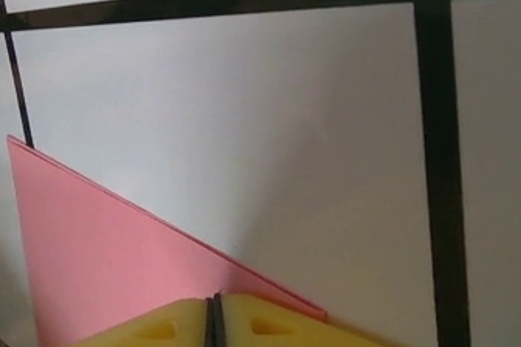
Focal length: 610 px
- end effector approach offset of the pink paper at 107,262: 0.03 metres
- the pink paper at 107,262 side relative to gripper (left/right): left
